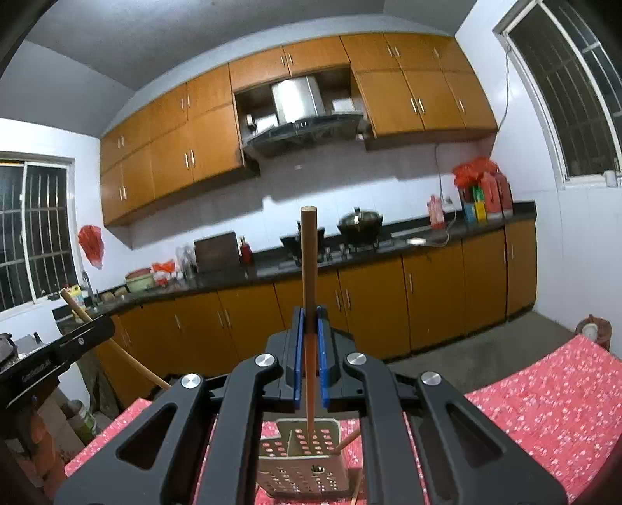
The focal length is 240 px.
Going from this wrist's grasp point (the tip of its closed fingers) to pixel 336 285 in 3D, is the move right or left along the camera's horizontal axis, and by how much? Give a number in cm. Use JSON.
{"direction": "right", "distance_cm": 14.2}

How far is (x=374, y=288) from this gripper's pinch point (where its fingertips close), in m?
1.257

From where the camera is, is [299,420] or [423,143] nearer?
[299,420]

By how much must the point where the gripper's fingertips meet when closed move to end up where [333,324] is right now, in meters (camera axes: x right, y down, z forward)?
(0.136, 0.390, 1.242)

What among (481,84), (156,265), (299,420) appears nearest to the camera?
(299,420)

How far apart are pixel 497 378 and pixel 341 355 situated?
143.3cm

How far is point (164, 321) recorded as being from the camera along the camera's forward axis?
1483 millimetres

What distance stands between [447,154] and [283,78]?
4.811 feet

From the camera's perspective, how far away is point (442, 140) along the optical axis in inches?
63.77

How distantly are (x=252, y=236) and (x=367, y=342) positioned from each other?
120.0cm

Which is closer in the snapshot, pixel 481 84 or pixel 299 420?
pixel 299 420

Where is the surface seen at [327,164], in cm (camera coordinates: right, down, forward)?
(13.7, -69.7, 180.4)

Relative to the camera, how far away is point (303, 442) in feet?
0.783

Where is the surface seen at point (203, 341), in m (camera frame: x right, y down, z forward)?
(-0.744, 0.618, 1.470)

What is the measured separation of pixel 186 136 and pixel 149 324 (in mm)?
1473

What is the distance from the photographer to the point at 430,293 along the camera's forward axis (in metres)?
1.297

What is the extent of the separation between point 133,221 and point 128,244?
0.270 metres

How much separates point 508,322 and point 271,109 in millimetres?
2572

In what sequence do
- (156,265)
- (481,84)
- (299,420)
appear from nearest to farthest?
(299,420)
(481,84)
(156,265)

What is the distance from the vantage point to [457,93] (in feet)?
4.183

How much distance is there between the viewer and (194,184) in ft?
5.193

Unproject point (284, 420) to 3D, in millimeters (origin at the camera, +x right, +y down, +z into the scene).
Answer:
(-32, 211, 246)

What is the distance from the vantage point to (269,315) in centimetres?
139.4

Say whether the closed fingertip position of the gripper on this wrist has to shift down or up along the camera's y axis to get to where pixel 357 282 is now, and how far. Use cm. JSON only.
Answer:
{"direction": "down", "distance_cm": 13.5}

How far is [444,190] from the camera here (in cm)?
173.1

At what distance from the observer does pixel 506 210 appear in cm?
136.0

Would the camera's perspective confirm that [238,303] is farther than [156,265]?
No
